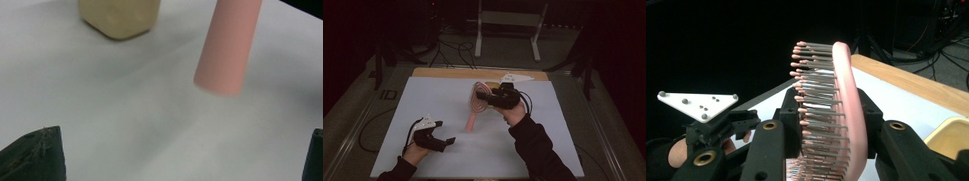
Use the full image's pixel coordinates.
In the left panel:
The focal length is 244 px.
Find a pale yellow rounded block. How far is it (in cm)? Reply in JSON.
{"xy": [120, 12], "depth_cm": 26.3}
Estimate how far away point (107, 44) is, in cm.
28.9
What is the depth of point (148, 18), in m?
0.30
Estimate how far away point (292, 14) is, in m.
0.46
